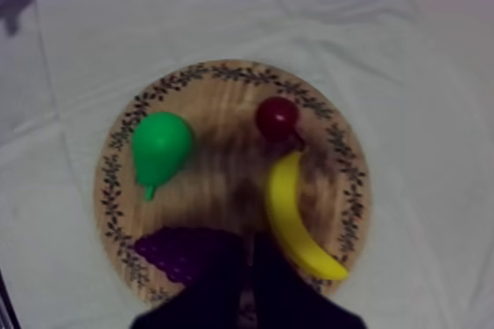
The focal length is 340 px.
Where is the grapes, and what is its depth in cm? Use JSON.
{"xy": [178, 251], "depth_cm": 30.3}
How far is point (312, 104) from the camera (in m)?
0.383
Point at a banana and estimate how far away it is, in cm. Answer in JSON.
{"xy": [295, 223], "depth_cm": 32.9}
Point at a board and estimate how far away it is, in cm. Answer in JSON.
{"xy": [220, 157], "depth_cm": 37.0}
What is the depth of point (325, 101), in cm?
38.5
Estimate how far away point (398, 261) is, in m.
0.364
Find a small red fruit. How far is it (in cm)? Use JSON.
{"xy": [276, 116], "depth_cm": 34.3}
